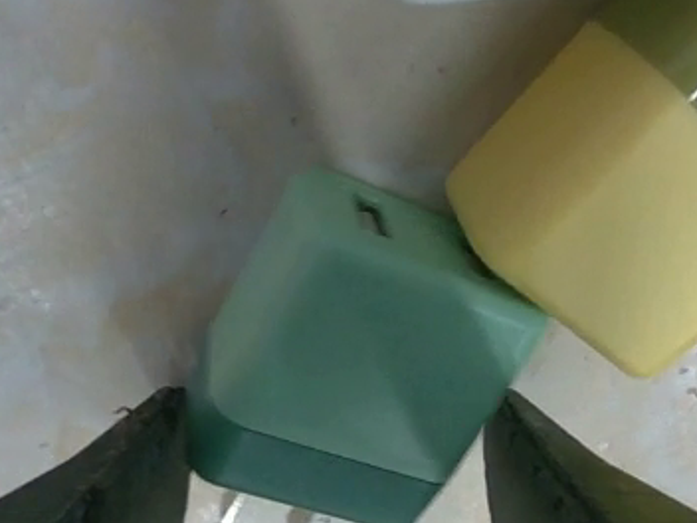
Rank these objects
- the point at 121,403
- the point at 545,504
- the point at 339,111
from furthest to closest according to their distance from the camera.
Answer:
the point at 121,403, the point at 339,111, the point at 545,504

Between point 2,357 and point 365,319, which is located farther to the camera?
point 2,357

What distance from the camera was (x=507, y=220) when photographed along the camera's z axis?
0.11 metres

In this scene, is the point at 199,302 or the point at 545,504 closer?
the point at 545,504

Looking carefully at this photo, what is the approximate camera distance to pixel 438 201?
13.6cm

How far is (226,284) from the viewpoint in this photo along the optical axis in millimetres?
139

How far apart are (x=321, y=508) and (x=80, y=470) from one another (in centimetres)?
4.0

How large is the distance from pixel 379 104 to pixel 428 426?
4.7 centimetres

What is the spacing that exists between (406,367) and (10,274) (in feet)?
0.21

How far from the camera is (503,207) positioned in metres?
0.11

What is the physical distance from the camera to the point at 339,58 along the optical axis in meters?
0.12

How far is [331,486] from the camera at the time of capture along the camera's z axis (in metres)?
0.12

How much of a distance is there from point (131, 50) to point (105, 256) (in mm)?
33

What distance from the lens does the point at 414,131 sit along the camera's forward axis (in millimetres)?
129

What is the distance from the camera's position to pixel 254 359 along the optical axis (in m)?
0.11

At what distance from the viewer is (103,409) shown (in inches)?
5.84

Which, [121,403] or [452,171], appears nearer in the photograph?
[452,171]

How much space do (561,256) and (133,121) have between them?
0.06m

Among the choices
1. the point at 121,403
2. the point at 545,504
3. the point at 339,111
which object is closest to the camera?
the point at 545,504

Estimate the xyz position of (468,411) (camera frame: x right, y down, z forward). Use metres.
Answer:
(0.017, 0.021, 0.121)

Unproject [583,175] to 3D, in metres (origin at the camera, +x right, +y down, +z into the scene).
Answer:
(0.029, -0.011, 0.107)

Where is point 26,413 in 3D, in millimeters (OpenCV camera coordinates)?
(-56, 26, 147)

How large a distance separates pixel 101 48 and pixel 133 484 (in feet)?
0.19
